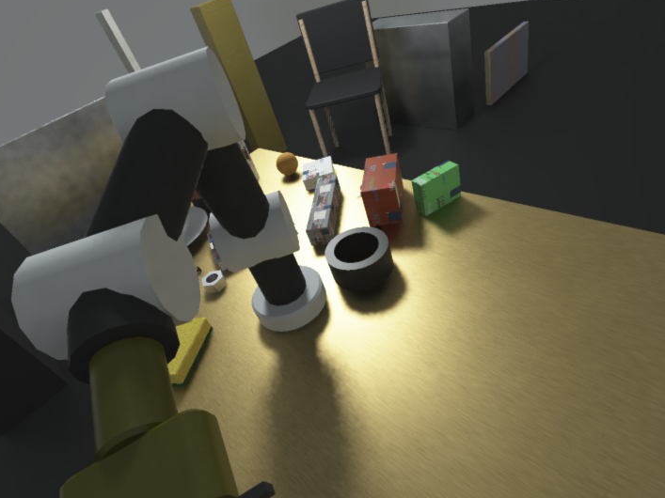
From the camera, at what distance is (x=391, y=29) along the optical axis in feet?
7.863

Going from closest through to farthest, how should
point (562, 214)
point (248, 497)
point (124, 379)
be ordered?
point (248, 497), point (124, 379), point (562, 214)

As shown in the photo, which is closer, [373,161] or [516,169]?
[373,161]

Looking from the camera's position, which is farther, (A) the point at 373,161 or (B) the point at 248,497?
(A) the point at 373,161

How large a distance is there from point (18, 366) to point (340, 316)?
5.386 feet

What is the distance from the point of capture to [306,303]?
0.611m

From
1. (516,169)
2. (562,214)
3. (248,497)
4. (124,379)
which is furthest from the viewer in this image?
(516,169)

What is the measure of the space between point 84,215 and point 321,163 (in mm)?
758

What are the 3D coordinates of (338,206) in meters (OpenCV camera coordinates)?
(0.012, -0.091, 0.852)

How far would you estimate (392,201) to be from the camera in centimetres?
72.2

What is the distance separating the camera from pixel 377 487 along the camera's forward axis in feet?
1.393

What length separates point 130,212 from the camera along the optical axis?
319 mm

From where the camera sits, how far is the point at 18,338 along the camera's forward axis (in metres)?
1.637

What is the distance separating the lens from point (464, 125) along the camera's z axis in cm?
255.5

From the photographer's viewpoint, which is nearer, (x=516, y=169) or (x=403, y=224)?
(x=403, y=224)

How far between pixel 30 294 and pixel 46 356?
1.908 m

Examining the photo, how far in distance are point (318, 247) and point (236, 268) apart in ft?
0.774

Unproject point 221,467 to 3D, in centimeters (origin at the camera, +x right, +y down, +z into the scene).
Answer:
(-6.0, 11.9, 22.0)

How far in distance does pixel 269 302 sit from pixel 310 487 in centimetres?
26.7

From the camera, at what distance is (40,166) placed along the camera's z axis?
109.2cm

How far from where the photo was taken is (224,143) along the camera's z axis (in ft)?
1.317

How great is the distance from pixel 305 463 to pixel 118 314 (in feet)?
0.993

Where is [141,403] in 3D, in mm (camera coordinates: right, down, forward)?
(-114, 92, 240)
